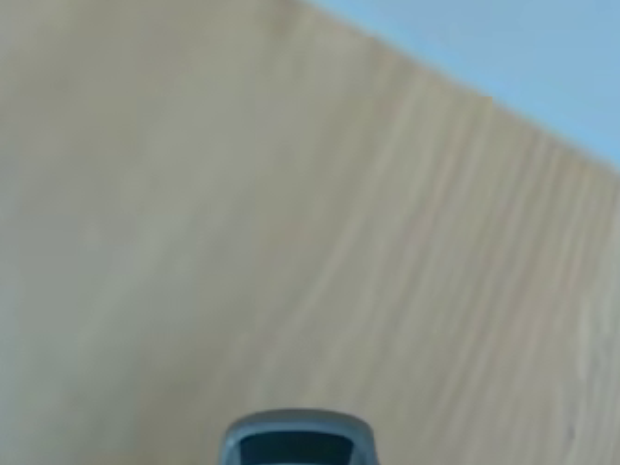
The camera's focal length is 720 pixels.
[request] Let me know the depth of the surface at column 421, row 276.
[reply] Approximately 21.5 cm
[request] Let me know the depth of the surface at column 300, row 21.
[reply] Approximately 24.9 cm
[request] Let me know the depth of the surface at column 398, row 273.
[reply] Approximately 21.4 cm
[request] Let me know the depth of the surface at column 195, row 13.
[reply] Approximately 24.3 cm
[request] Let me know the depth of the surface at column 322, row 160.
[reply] Approximately 22.7 cm
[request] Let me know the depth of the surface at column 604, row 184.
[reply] Approximately 24.0 cm
